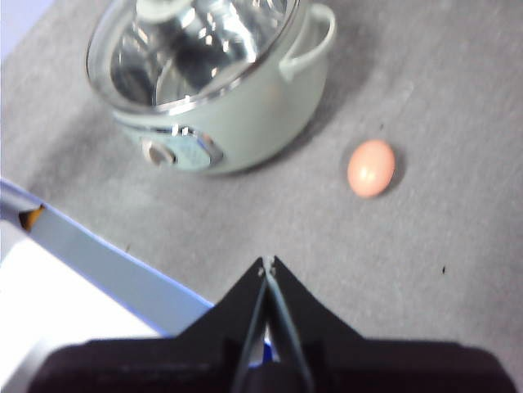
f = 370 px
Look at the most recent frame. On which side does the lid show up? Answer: Left
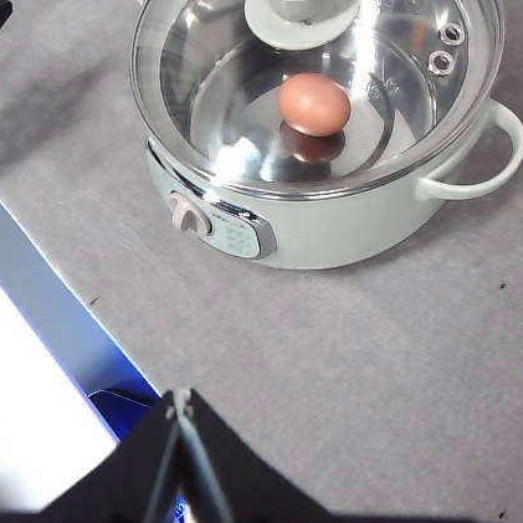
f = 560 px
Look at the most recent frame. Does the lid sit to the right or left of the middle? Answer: Right
